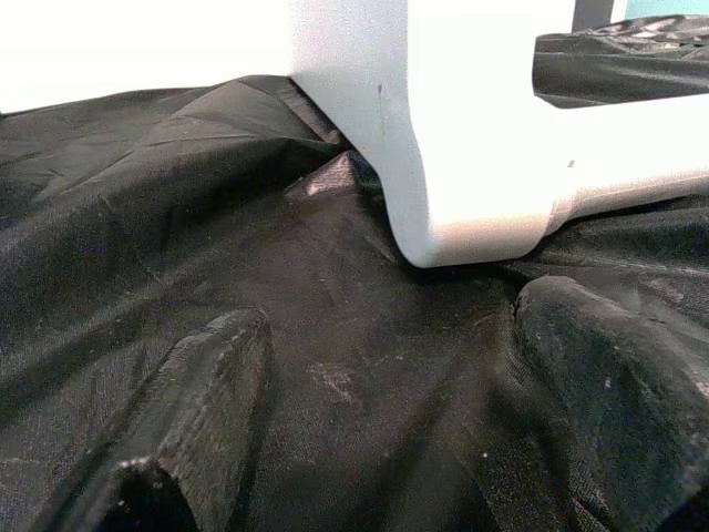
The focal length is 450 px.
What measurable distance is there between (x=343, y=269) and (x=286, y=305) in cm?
2.5

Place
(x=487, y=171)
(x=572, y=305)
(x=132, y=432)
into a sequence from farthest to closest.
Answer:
(x=487, y=171) > (x=572, y=305) > (x=132, y=432)

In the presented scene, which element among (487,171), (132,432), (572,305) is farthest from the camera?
(487,171)

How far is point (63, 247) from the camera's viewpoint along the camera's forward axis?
13.3 centimetres

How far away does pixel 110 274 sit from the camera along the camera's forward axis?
0.451ft

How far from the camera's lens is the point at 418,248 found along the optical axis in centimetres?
13.4

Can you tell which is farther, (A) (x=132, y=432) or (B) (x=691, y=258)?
(B) (x=691, y=258)

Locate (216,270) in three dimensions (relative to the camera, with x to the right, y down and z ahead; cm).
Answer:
(-4.6, 0.2, 15.0)

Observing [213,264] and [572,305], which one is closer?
[572,305]

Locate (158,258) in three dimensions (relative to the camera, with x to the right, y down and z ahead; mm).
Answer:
(-64, -2, 147)

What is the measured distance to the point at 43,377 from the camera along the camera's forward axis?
0.364 ft

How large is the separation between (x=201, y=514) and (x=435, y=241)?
87mm

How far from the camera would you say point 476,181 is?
0.401 feet

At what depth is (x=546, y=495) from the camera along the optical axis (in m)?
0.09

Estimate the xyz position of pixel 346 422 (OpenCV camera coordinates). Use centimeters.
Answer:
(-0.2, 3.6, 10.4)

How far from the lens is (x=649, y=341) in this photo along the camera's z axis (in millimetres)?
68

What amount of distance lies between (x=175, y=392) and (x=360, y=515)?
47mm

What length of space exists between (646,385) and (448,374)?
0.179 feet

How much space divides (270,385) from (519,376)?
0.195 ft

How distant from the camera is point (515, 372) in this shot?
0.11 metres

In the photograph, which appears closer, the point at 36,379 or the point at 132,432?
the point at 132,432

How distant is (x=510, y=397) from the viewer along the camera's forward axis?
104mm
